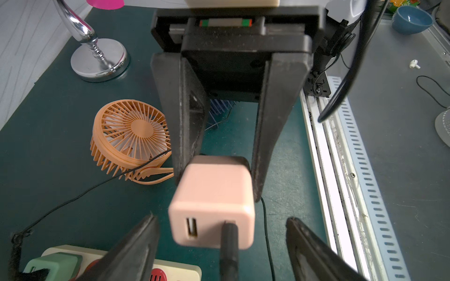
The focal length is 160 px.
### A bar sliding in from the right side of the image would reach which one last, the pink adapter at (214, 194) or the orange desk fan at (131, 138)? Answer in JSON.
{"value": "the orange desk fan"}

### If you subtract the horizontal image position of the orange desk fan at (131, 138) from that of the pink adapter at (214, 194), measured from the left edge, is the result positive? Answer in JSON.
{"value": "yes"}

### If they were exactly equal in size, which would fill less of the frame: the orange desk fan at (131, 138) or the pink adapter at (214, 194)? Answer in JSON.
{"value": "the orange desk fan"}

